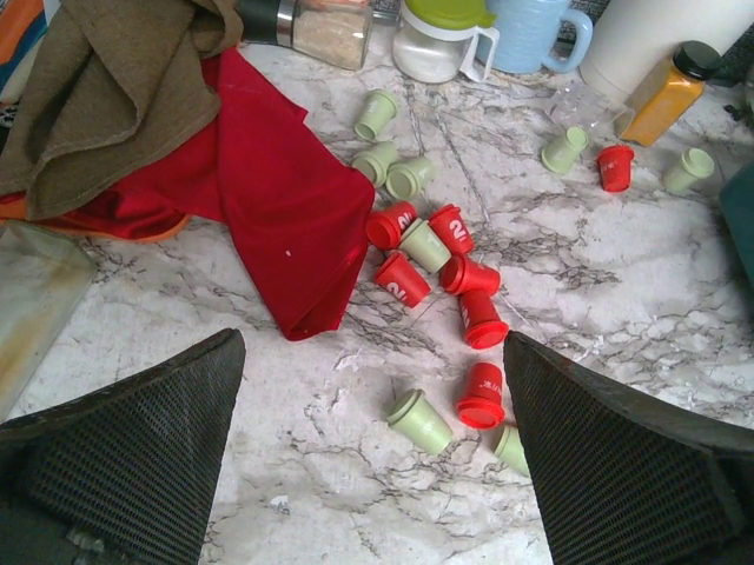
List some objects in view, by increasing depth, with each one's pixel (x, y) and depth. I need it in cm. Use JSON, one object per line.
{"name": "light green cup", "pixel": [411, 414], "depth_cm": 32.0}
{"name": "red cup", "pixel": [480, 407], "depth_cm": 33.4}
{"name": "red cup", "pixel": [484, 328], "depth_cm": 36.4}
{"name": "red cup", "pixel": [401, 279], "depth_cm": 37.1}
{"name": "brown cloth", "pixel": [114, 87], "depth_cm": 37.7}
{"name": "red cup", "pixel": [461, 274], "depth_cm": 38.0}
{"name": "red cup", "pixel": [385, 228], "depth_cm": 38.7}
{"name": "light green cup", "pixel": [420, 241], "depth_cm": 38.8}
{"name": "red cloth", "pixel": [295, 215], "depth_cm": 39.0}
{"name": "red cup", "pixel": [448, 224], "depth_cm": 39.9}
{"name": "light green cup", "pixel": [375, 163], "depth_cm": 41.4}
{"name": "light green cup", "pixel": [405, 180], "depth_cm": 41.7}
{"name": "light green cup", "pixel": [381, 106], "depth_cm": 45.1}
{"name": "yellow spice bottle", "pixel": [678, 81], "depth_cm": 45.7}
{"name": "light green cup", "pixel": [560, 155], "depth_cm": 47.1}
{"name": "light green cup", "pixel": [694, 165], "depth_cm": 47.2}
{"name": "red cup", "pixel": [614, 163], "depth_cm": 47.5}
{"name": "blue mug", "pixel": [528, 30], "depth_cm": 48.9}
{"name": "white cylindrical container", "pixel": [630, 37], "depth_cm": 48.9}

